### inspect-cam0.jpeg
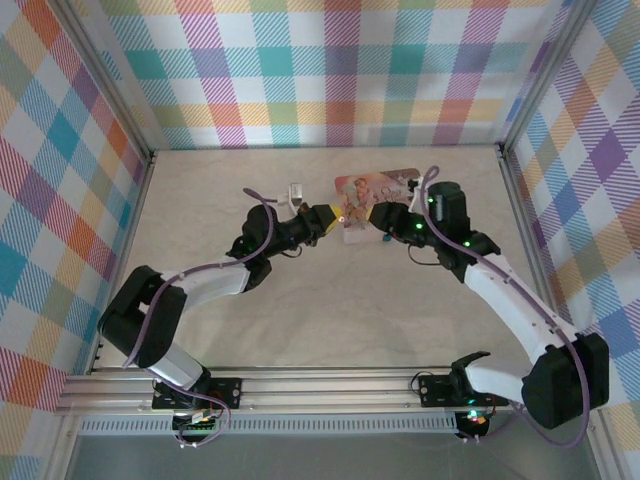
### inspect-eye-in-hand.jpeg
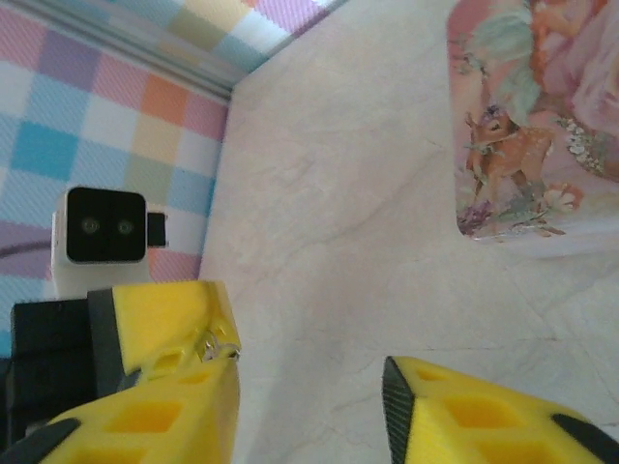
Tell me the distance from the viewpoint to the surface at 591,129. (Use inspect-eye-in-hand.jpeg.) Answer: 0.188 metres
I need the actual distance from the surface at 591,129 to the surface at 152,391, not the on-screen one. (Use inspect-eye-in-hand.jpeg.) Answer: 0.223 metres
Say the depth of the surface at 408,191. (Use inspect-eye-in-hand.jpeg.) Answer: 0.381 metres
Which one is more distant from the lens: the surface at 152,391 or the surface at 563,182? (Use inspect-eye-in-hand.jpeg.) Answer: the surface at 563,182
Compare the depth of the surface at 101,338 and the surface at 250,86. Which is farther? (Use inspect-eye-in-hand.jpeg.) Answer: the surface at 250,86
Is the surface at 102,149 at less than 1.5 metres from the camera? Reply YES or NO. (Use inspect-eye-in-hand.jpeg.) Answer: YES
